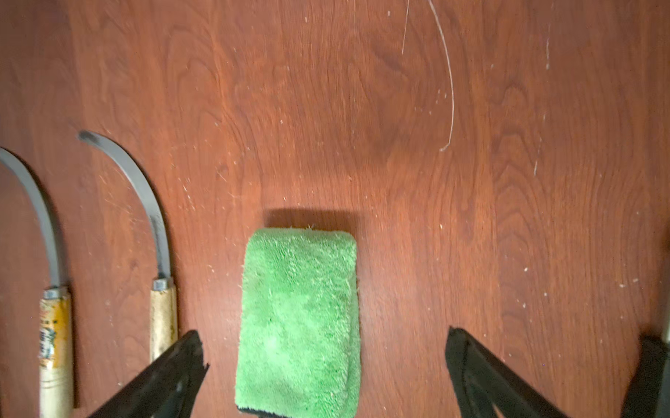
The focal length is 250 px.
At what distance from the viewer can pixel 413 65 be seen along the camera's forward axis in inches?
8.00

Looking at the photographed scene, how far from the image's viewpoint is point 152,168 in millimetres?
234

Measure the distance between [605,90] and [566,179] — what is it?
0.219ft

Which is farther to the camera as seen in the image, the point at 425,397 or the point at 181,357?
the point at 425,397

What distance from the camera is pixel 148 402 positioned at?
6.4cm

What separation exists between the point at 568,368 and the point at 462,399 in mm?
202

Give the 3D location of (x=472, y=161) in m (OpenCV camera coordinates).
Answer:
(0.111, -0.037, 0.205)

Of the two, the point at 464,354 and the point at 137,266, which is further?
the point at 137,266

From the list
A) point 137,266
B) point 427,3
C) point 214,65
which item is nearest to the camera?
point 427,3

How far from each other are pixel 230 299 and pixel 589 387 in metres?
0.31

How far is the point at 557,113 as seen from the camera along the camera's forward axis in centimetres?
19.7

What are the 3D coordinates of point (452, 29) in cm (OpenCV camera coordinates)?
(9.3, -13.4, 19.8)

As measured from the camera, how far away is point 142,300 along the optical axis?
9.75 inches

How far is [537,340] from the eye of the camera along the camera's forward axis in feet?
0.69

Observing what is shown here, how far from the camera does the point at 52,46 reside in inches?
9.25

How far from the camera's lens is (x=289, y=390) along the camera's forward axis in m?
0.18

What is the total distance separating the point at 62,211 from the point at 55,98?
0.355 feet
